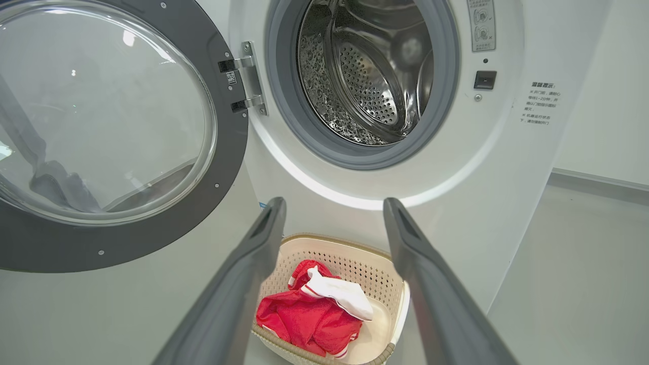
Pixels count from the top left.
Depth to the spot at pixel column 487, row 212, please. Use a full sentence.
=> The range from the camera to the spot at pixel column 487, row 212 is 0.344 metres.
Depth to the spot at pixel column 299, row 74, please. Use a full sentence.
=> The range from the camera to the spot at pixel column 299, row 74 is 0.498 metres.
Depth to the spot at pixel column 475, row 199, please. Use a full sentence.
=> The range from the camera to the spot at pixel column 475, row 199 is 0.344 metres.
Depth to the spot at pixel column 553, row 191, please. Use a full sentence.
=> The range from the camera to the spot at pixel column 553, row 191 is 0.784 metres.
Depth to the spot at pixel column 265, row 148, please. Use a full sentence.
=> The range from the camera to the spot at pixel column 265, row 148 is 0.531 metres.
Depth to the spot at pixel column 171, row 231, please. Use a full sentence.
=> The range from the camera to the spot at pixel column 171, row 231 is 0.413 metres.
